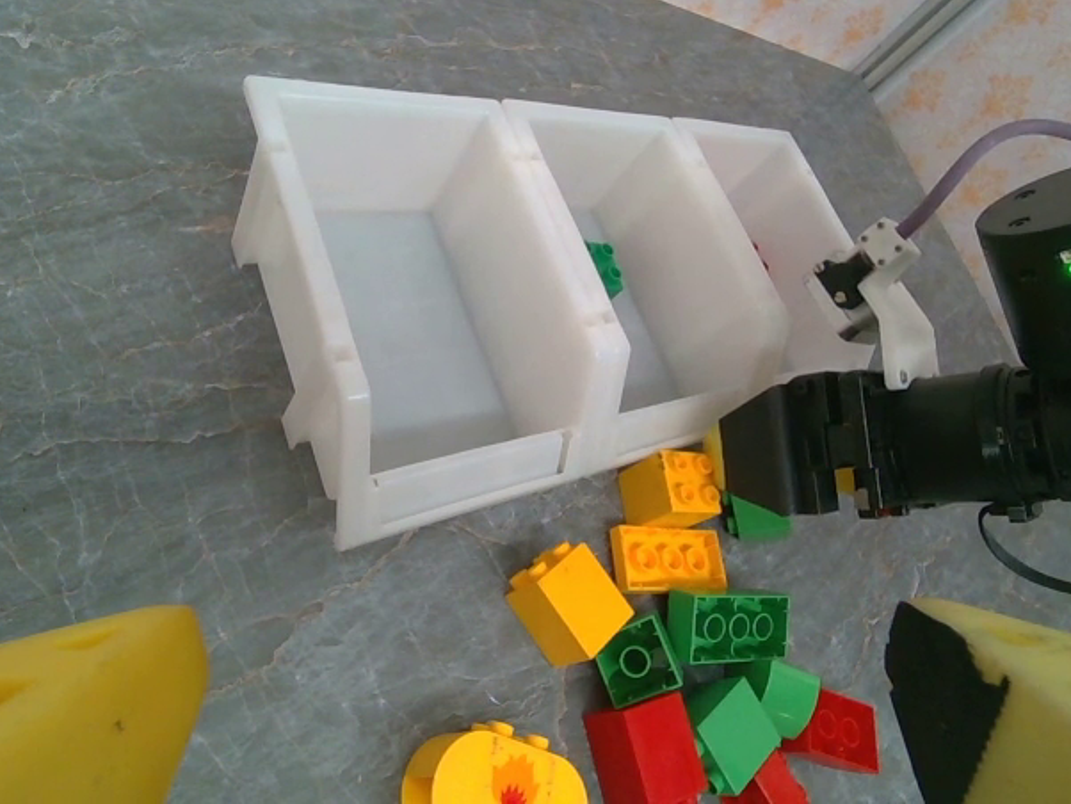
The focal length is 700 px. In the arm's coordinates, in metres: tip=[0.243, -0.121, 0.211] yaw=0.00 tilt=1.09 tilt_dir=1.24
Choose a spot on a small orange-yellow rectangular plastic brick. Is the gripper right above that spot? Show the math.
Small orange-yellow rectangular plastic brick: pixel (566, 598)
Going straight down, the gripper lands at: (250, 734)
Error right in the image ≈ 0.111 m
Error up in the image ≈ 0.053 m
Image right, in the arm's axes = (cos(yaw), sin(yaw)) = (cos(0.00), sin(0.00)) = (1.000, 0.000)
Image up, in the arm's axes = (-sin(yaw), cos(yaw)) = (0.000, 1.000)
Move = error right × image right + error up × image up = 0.111 × (1.000, 0.000) + 0.053 × (0.000, 1.000) = (0.111, 0.053) m
Target = tip + move = (0.243, -0.121) + (0.111, 0.053) = (0.354, -0.068) m
Distance to move = √(0.111² + 0.053²) = 0.123 m
Lined up (within 0.02 m)? 0.123 ≥ 0.02, so no
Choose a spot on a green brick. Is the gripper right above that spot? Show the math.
Green brick: pixel (637, 662)
Going straight down, the gripper lands at: (250, 734)
Error right in the image ≈ 0.158 m
Error up in the image ≈ 0.033 m
Image right, in the arm's axes = (cos(yaw), sin(yaw)) = (cos(0.00), sin(0.00)) = (1.000, 0.000)
Image up, in the arm's axes = (-sin(yaw), cos(yaw)) = (0.000, 1.000)
Move = error right × image right + error up × image up = 0.158 × (1.000, 0.000) + 0.033 × (0.000, 1.000) = (0.158, 0.033) m
Target = tip + move = (0.243, -0.121) + (0.158, 0.033) = (0.401, -0.088) m
Distance to move = √(0.158² + 0.033²) = 0.161 m
Lined up (within 0.02 m)? 0.161 ≥ 0.02, so no
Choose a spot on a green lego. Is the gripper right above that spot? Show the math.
Green lego: pixel (737, 737)
Going straight down, the gripper lands at: (250, 734)
Error right in the image ≈ 0.196 m
Error up in the image ≈ 0.003 m
Image right, in the arm's axes = (cos(yaw), sin(yaw)) = (cos(0.00), sin(0.00)) = (1.000, 0.000)
Image up, in the arm's axes = (-sin(yaw), cos(yaw)) = (0.000, 1.000)
Move = error right × image right + error up × image up = 0.196 × (1.000, 0.000) + 0.003 × (0.000, 1.000) = (0.196, 0.003) m
Target = tip + move = (0.243, -0.121) + (0.196, 0.003) = (0.439, -0.118) m
Distance to move = √(0.196² + 0.003²) = 0.196 m
Lined up (within 0.02 m)? 0.196 ≥ 0.02, so no
